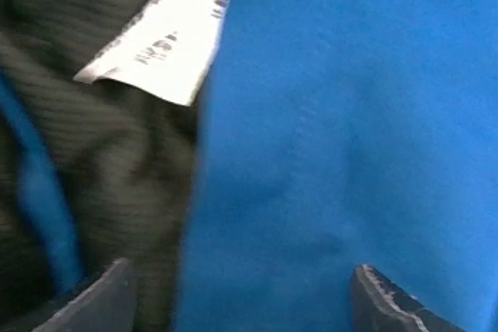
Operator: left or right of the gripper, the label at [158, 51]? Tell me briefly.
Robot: Looks like left.
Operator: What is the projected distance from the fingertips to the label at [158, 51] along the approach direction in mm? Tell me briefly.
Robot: Roughly 37 mm.
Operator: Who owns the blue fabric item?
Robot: The photo doesn't show who owns it, so I can't tell.
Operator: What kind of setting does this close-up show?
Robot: It is a close view of cloth filling the frame, and the wider surroundings can't be seen.
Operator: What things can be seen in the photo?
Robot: Blue fabric, dark ribbed fabric, a white tag, gripper tips
